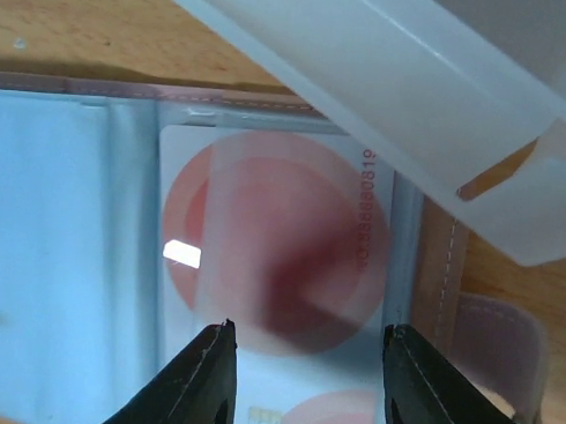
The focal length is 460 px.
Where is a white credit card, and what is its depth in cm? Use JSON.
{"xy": [277, 237], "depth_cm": 10.2}
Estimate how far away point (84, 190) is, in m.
0.110
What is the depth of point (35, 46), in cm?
11.8
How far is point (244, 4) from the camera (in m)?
0.067
